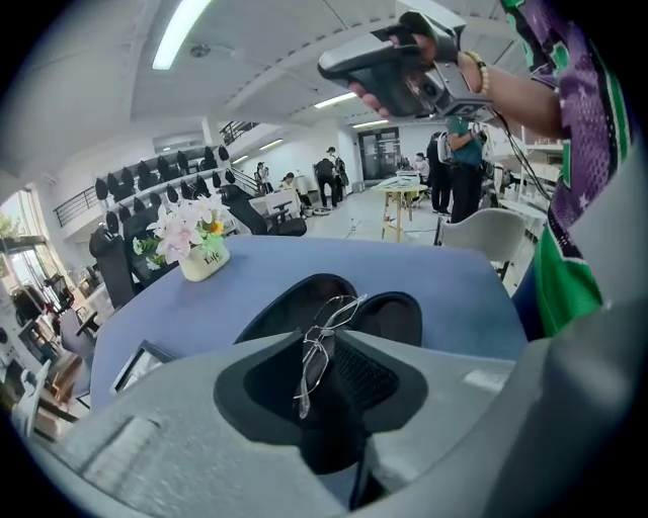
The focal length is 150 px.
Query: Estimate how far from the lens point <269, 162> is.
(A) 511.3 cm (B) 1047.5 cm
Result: (A)
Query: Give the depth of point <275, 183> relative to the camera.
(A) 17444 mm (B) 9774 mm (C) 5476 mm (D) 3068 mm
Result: (C)
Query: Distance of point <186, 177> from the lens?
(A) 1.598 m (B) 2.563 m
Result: (A)
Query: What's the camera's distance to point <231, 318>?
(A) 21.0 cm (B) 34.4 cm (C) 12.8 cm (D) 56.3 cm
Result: (A)
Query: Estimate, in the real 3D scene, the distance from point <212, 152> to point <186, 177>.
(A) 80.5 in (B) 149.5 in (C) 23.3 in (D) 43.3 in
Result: (C)
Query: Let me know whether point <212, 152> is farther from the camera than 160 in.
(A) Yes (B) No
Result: (B)
